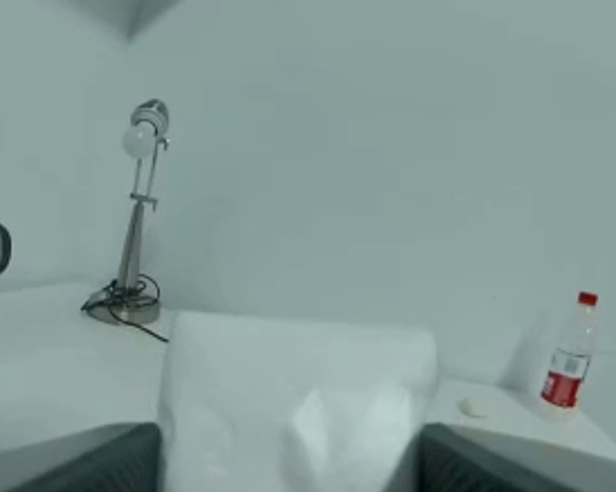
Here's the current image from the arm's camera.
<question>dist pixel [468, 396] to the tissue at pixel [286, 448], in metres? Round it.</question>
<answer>Around 0.60 m.</answer>
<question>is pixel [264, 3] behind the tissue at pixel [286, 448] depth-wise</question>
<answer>Yes</answer>
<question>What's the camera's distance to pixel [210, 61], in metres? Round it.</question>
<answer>The camera is 0.75 m from pixel [210, 61].</answer>
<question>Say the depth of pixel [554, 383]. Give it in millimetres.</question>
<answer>Close to 488 mm.</answer>
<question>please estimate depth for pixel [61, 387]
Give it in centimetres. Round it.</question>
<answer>Around 34 cm.</answer>
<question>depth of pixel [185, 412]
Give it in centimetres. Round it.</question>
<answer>Somewhere near 9 cm.</answer>
